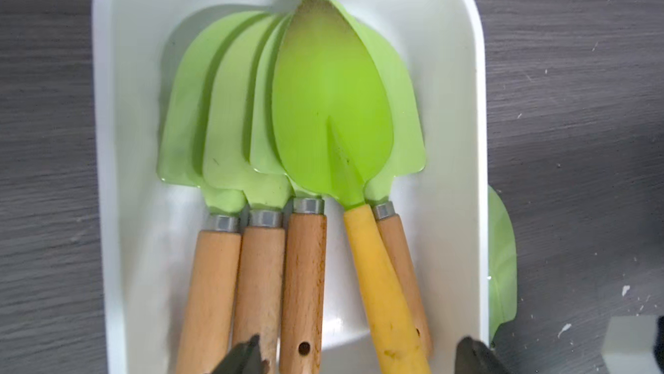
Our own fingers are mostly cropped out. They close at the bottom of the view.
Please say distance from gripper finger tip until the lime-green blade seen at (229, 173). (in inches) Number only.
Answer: 4.2
